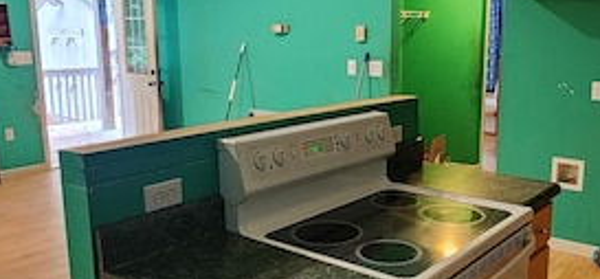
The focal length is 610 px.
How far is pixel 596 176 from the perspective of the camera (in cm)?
359

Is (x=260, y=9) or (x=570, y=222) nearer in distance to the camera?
(x=570, y=222)

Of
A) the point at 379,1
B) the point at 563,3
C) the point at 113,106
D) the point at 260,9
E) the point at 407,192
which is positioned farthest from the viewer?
the point at 113,106

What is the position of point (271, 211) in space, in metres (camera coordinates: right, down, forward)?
(-0.08, 0.21, 1.81)

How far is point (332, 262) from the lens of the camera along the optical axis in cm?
150

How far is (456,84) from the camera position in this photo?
553cm

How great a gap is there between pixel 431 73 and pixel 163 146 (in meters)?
4.30

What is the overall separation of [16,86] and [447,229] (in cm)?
547

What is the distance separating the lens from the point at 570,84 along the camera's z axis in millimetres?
3613

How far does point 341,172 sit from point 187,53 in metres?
4.61

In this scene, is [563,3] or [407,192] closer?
[407,192]

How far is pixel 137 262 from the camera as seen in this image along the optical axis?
5.14ft

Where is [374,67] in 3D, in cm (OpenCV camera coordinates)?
(60, -56, 473)

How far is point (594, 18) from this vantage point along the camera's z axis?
3.45 m

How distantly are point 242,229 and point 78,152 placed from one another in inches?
19.2

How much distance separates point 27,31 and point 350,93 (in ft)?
10.8

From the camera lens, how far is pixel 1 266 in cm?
391

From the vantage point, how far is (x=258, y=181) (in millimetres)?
1714

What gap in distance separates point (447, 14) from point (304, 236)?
4.24 metres

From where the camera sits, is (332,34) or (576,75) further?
(332,34)

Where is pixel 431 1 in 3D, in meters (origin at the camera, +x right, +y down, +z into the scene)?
(1.22, -1.26, 5.52)

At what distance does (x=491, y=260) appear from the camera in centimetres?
164

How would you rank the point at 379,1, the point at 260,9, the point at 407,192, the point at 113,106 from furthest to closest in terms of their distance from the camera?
the point at 113,106 → the point at 260,9 → the point at 379,1 → the point at 407,192
